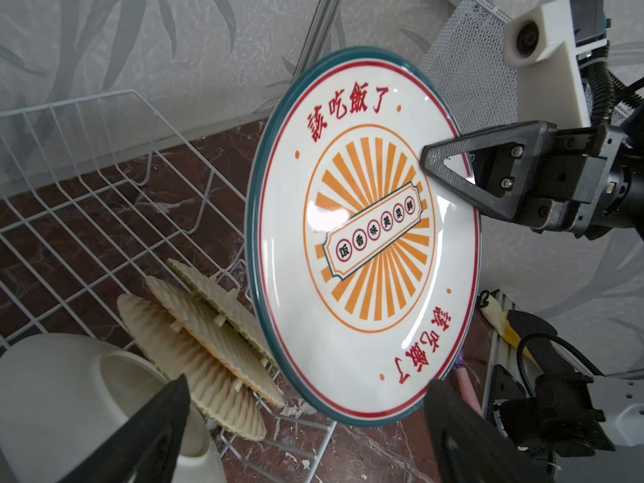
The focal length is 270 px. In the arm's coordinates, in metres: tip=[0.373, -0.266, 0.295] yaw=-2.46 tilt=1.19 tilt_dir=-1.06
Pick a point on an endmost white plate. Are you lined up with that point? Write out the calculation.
Endmost white plate: at (362, 237)
Going straight down, the gripper lands at: (234, 437)
Error right in the picture ≈ 0.040 m
Error up in the picture ≈ 0.086 m
Picture right, in the arm's axes = (cos(yaw), sin(yaw)) = (cos(-2.46), sin(-2.46)) = (-0.777, -0.630)
Picture up, in the arm's axes = (-sin(yaw), cos(yaw)) = (0.630, -0.777)
Move = error right · picture right + error up · picture up = 0.040 · (-0.777, -0.630) + 0.086 · (0.630, -0.777) = (0.023, -0.092) m
Goal = tip + move = (0.373, -0.266) + (0.023, -0.092) = (0.396, -0.358) m
Length of the move = √(0.023² + (-0.092)²) = 0.095 m
Lined up (within 0.02 m)? 0.095 ≥ 0.02, so no
